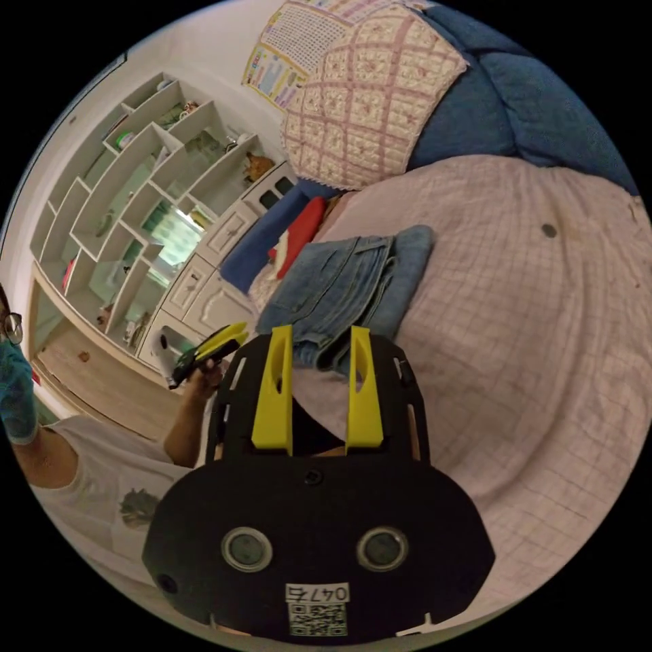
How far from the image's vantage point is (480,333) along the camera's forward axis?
6.30 inches

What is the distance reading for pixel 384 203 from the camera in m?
0.449

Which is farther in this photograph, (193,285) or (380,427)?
(193,285)

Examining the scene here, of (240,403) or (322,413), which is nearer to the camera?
(240,403)

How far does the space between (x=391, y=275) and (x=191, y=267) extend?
1.448m

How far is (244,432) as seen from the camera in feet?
0.201

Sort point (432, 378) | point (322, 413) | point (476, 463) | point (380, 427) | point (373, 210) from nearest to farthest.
1. point (380, 427)
2. point (476, 463)
3. point (432, 378)
4. point (322, 413)
5. point (373, 210)

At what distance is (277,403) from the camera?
0.072m

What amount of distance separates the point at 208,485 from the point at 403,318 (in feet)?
0.810

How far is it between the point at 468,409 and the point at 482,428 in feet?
0.071

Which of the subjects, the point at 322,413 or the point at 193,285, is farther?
the point at 193,285

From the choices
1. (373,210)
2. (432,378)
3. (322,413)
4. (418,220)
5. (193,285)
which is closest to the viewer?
(432,378)

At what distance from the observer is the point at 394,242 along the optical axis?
29.6cm

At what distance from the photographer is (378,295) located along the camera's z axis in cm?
26.3

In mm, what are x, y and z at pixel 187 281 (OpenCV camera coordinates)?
(-1047, -383, 1163)

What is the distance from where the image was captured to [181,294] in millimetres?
1178

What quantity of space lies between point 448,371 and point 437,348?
3.0 cm

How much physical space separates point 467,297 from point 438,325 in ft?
0.169

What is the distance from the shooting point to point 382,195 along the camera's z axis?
478 mm

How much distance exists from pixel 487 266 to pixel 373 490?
268 mm

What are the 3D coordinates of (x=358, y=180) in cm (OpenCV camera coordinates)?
(11.1, -58.7, 59.9)

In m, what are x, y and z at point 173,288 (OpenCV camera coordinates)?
(-1.161, -0.336, 1.129)

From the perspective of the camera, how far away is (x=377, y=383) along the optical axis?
3.20 inches
